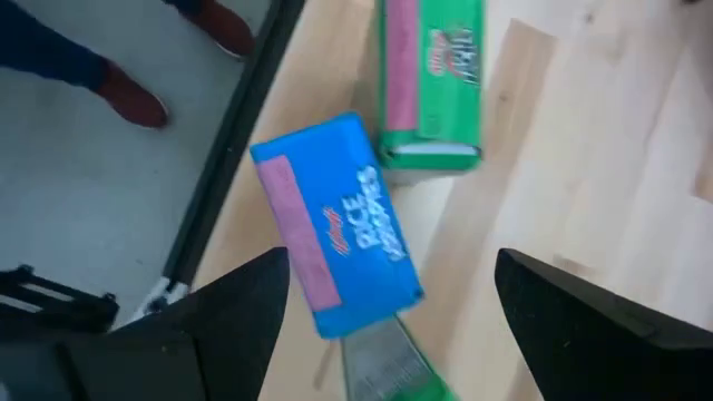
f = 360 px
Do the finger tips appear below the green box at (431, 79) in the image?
yes

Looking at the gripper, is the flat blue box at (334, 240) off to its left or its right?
left

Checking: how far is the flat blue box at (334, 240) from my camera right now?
12 cm

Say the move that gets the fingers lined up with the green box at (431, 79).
1 cm right / 5 cm up

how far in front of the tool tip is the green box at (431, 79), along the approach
4 cm

